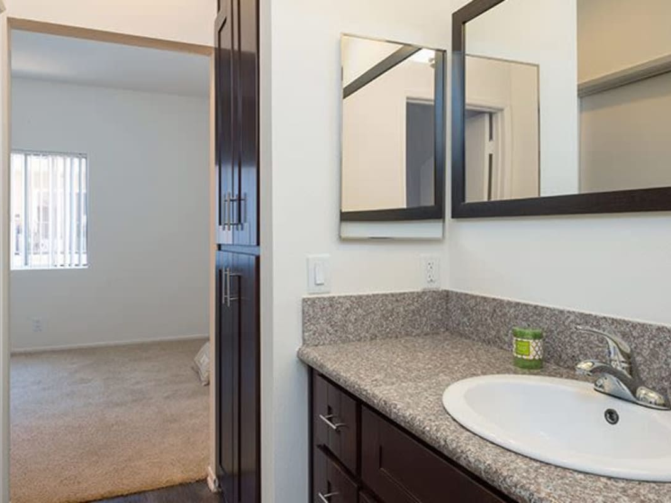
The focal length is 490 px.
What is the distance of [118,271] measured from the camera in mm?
5267

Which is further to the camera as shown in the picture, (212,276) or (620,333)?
(212,276)

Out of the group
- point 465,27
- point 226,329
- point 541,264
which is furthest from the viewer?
point 226,329

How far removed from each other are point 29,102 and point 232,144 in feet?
13.3

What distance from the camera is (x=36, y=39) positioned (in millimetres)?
3737

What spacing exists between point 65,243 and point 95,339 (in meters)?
1.03

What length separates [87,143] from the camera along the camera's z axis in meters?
5.09

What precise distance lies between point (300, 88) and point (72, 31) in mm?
1244

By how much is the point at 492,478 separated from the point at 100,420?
10.1ft

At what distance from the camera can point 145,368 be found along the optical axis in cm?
439

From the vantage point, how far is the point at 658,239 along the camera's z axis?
40.3 inches

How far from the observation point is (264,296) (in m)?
1.51

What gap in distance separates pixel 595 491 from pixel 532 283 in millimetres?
769

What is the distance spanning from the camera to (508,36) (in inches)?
56.9

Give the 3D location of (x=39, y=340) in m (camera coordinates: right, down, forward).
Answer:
(-2.94, 0.88, 4.96)

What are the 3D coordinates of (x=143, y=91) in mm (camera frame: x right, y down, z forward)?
(-2025, -1690, 5259)

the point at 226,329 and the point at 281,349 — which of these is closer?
the point at 281,349

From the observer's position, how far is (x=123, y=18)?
212cm

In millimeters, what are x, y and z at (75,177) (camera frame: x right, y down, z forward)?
(-2658, -756, 5110)

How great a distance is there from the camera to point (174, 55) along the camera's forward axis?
415 centimetres

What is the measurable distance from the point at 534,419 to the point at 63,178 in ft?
17.1

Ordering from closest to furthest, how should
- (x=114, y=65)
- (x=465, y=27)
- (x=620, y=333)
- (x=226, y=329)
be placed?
(x=620, y=333)
(x=465, y=27)
(x=226, y=329)
(x=114, y=65)
